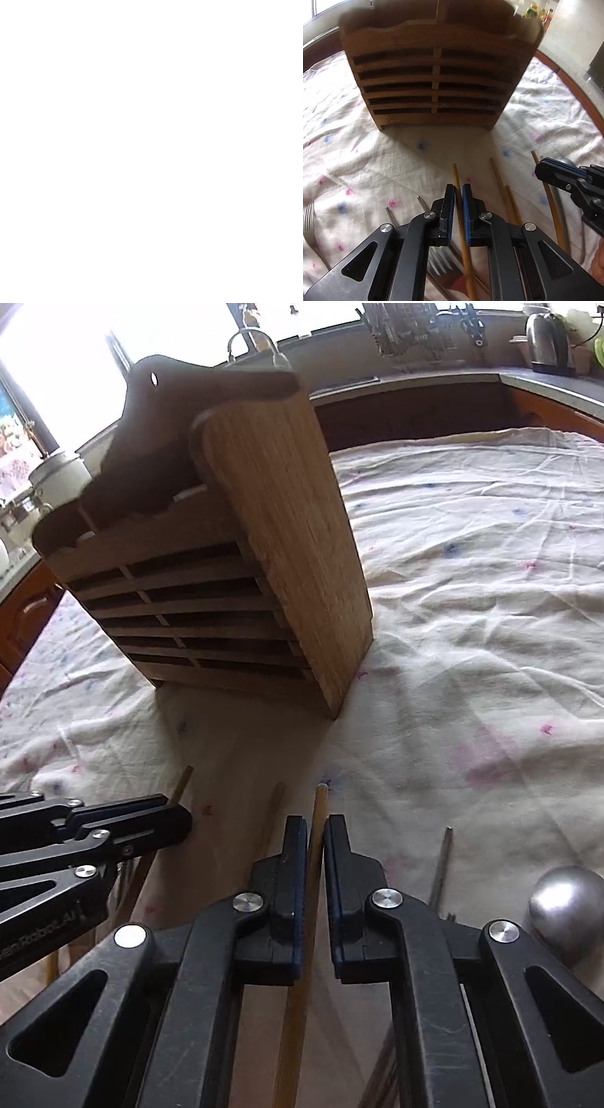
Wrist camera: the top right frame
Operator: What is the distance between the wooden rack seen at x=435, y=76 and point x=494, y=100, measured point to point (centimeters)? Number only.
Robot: 6.3
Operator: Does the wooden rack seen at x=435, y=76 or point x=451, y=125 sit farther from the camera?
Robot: point x=451, y=125
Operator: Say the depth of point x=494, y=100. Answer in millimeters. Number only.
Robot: 132
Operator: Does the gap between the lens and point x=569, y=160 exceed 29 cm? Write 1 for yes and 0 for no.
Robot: 0
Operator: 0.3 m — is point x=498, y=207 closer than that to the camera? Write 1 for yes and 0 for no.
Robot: 1
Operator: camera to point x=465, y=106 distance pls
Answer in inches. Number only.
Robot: 5.3
